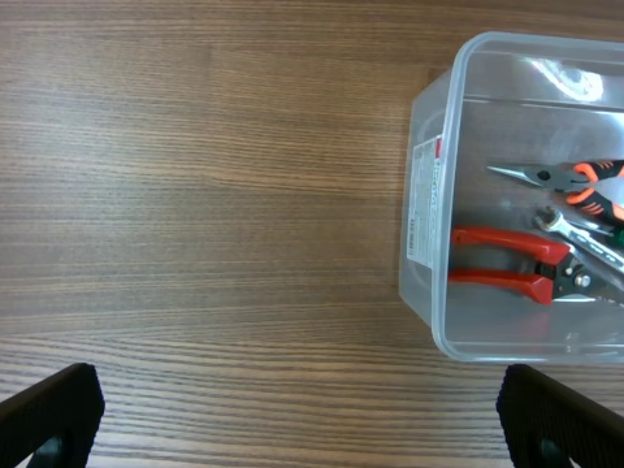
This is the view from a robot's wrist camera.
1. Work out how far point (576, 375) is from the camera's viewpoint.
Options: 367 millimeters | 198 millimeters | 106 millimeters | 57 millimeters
367 millimeters
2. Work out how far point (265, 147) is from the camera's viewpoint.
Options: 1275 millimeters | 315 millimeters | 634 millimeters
315 millimeters
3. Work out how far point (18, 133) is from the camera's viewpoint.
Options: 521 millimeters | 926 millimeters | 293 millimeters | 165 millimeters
293 millimeters
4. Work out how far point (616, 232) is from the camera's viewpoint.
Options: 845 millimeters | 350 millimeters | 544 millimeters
350 millimeters
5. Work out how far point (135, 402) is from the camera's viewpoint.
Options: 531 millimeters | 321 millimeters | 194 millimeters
321 millimeters
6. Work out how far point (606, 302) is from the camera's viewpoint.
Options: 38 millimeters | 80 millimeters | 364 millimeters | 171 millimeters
364 millimeters
